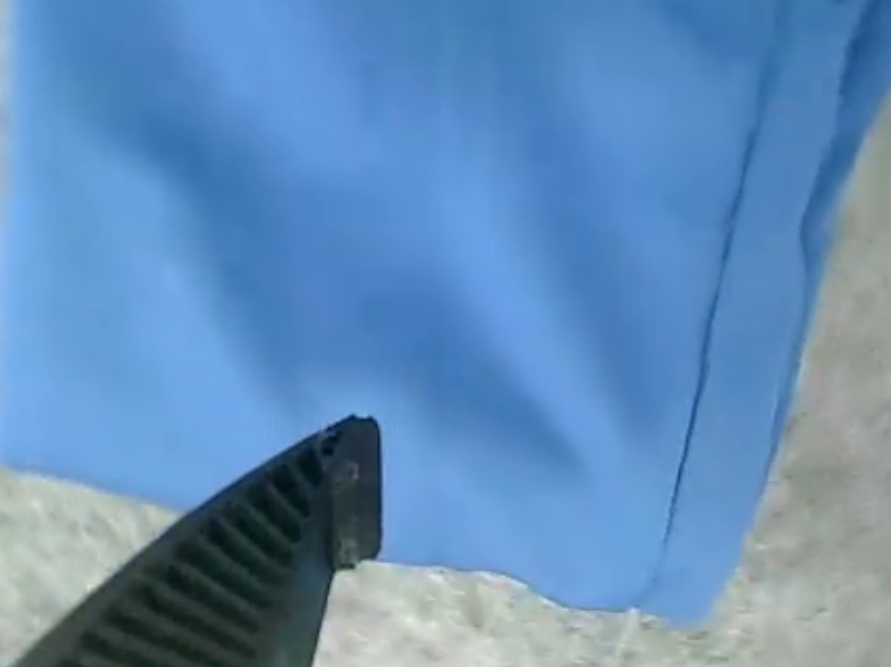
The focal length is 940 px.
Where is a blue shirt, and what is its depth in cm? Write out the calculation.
Pixel: (428, 151)
Endpoints: (2, 164), (833, 208)
Span in pixels = √((833 − 2)² + (208 − 164)²) = 832 px
Physical span ≈ 16.5 cm
Distance from the camera = focal length × physical span ÷ span in pixels = 940 × 16.5 ÷ 832 = 18.6 cm
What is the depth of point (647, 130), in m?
0.180
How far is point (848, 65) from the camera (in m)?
0.174
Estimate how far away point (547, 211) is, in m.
0.187
